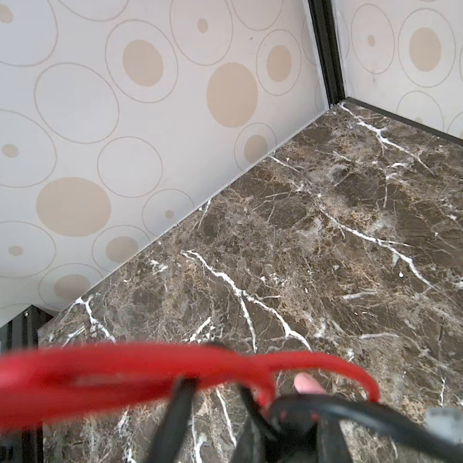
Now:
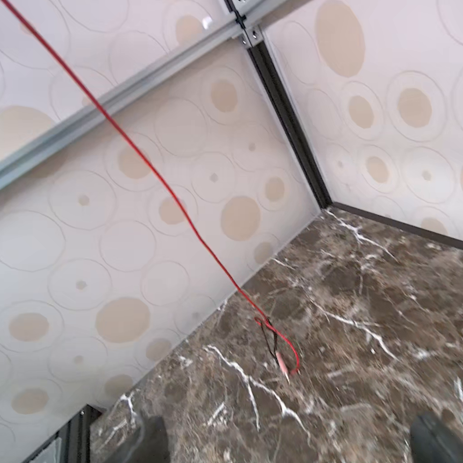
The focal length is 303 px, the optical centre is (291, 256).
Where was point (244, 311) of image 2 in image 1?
[233, 215]
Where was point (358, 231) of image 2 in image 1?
[382, 133]
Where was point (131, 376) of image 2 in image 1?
[88, 278]
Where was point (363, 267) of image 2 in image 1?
[389, 177]
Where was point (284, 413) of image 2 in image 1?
[288, 335]
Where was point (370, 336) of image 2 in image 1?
[397, 257]
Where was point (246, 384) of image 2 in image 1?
[238, 299]
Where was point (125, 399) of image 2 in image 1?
[81, 303]
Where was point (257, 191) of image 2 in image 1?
[258, 62]
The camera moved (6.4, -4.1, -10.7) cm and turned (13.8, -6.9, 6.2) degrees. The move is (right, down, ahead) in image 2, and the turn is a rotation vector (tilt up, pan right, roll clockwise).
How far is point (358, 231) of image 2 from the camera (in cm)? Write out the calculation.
Match in image 1: (382, 133)
Lens distortion: small, but non-square pixels can throw off triangulation
Depth by eye ≈ 65.4 cm
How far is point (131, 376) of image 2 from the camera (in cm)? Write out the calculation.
Match in image 1: (88, 278)
Lens distortion: small, but non-square pixels can throw off triangulation
Depth by eye ≈ 71.4 cm
